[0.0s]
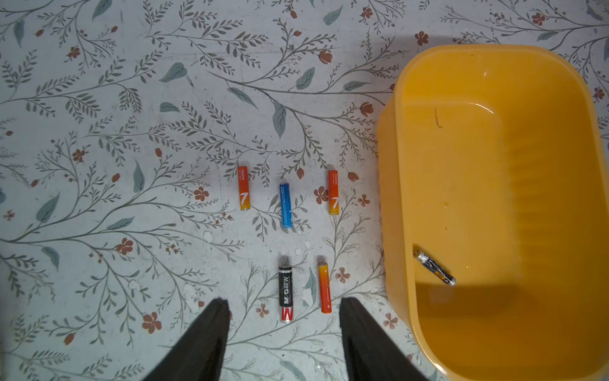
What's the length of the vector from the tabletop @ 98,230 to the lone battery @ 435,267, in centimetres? 34.2 cm.
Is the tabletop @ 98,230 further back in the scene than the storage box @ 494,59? Yes.
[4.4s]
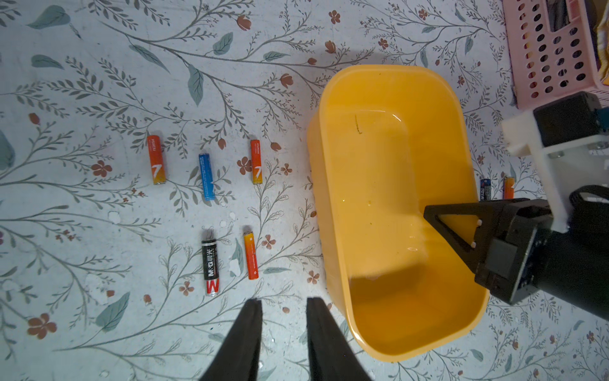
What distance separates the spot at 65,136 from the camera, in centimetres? 18.9 cm.
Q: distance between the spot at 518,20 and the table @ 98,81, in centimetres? 58.2 cm.
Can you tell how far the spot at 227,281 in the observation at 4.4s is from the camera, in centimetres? 21.4 cm.
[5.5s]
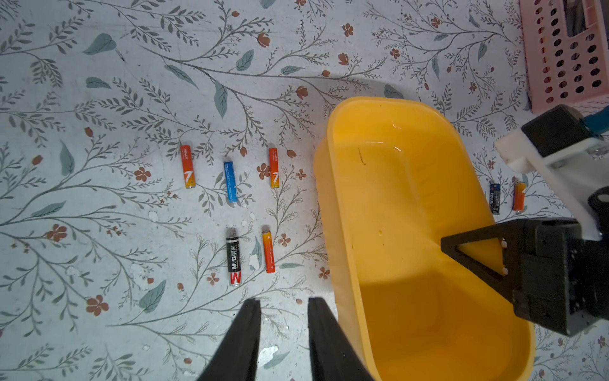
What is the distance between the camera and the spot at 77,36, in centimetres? 22.1 cm.
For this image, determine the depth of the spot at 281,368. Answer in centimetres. 23.9 cm.
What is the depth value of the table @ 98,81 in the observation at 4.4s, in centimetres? 19.9 cm.
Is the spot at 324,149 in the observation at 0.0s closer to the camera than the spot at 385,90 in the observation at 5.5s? Yes.
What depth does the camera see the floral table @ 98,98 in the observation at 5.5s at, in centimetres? 22.1 cm.
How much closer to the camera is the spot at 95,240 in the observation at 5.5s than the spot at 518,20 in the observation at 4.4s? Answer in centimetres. 12.6 cm.
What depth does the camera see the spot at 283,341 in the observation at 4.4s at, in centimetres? 22.2 cm.
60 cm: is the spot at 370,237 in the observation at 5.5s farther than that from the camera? No.
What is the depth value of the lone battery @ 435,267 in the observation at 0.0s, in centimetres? 20.9 cm.
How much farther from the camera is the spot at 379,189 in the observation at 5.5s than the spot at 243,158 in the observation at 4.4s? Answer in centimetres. 4.3 cm.
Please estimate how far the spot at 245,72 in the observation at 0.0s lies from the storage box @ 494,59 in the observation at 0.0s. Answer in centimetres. 23.4 cm.
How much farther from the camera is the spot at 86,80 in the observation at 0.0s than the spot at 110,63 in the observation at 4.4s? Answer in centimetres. 3.7 cm.
